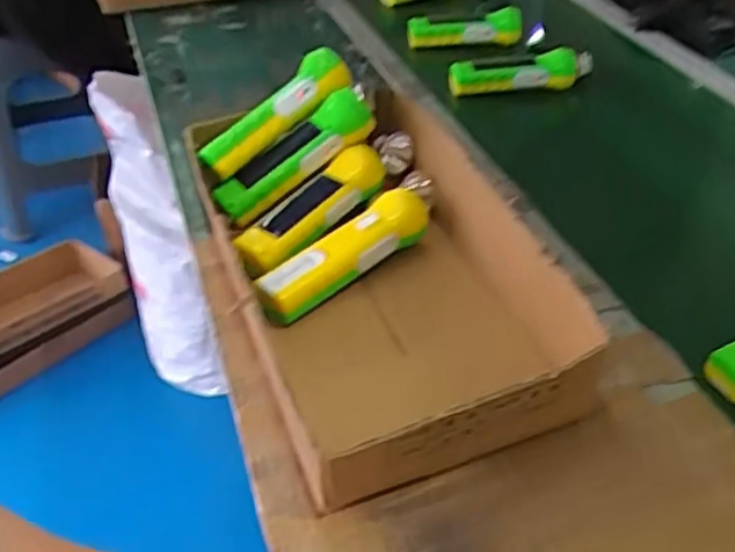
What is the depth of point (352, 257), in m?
0.582
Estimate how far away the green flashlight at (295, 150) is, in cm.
65.7
